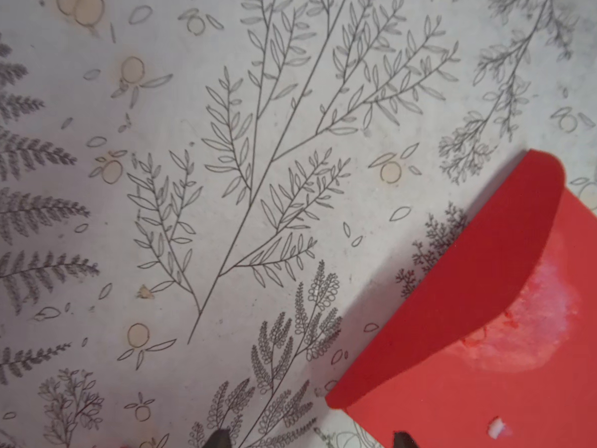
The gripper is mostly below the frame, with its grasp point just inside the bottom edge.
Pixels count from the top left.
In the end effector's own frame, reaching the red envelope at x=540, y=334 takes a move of 3 inches to the right, 0 inches up and 1 inch forward.
